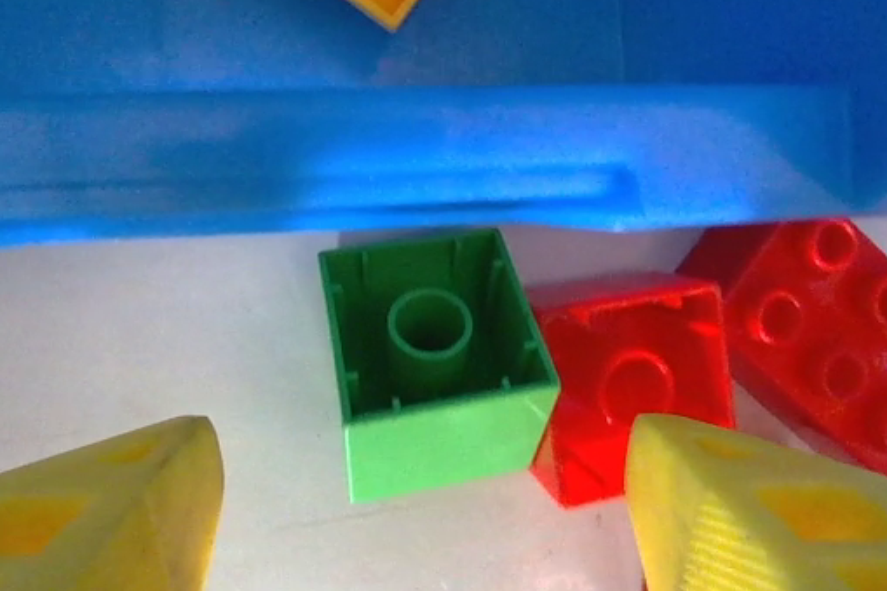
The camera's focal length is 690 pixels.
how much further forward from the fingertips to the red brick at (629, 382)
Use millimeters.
17 millimeters
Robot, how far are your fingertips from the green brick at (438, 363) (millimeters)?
14 millimeters
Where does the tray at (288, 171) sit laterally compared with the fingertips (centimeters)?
left by 1.4 centimeters
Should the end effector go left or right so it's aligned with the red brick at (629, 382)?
right
